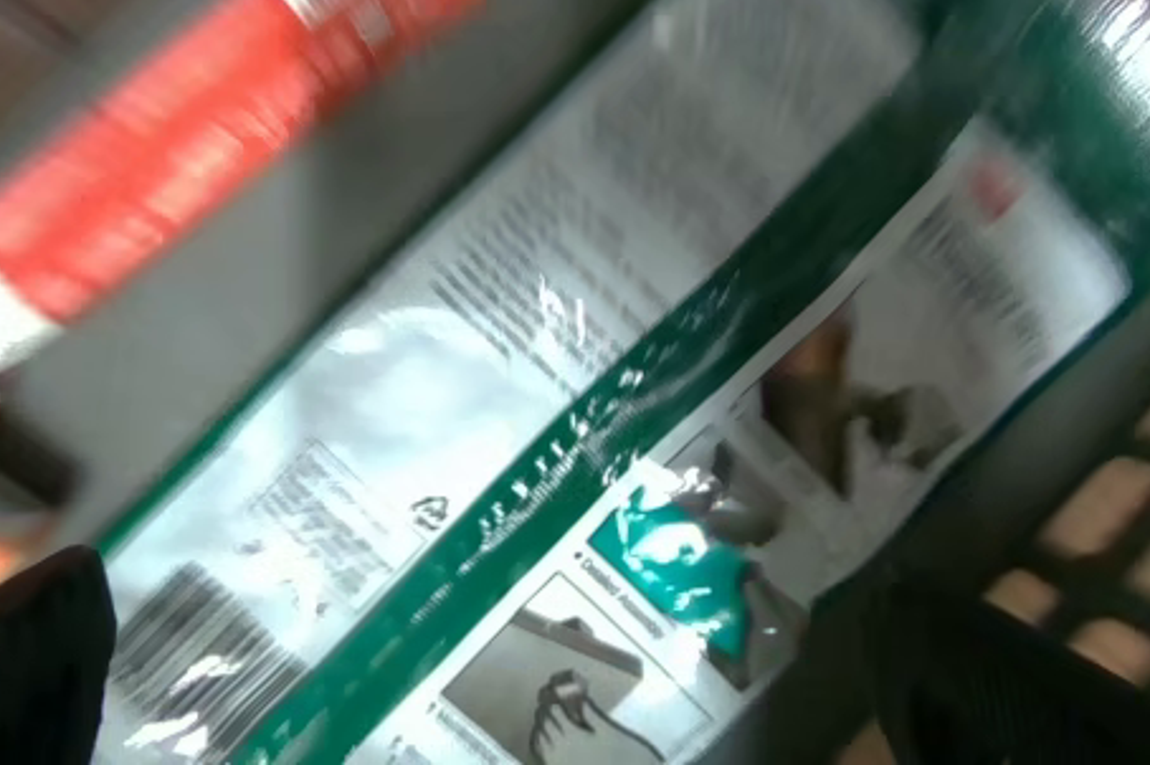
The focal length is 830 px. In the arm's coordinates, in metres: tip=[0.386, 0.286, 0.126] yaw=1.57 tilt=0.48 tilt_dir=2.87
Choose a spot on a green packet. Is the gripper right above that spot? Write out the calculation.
Green packet: at (877, 168)
Spot straight below the gripper: (433, 463)
Error right in the picture ~ 0.096 m
Error up in the picture ~ 0.066 m
Picture right, in the arm's axes = (cos(yaw), sin(yaw)) = (cos(1.57), sin(1.57)) = (0.001, 1.000)
Picture up, in the arm's axes = (-sin(yaw), cos(yaw)) = (-1.000, 0.001)
Move = error right * picture right + error up * picture up = 0.096 * (0.001, 1.000) + 0.066 * (-1.000, 0.001) = (-0.066, 0.096) m
New position = tip + move = (0.386, 0.286) + (-0.066, 0.096) = (0.320, 0.382) m
Length of the move = sqrt((-0.066)**2 + 0.096**2) = 0.116 m
Lined up (within 0.02 m)? 0.116 >= 0.02, so no
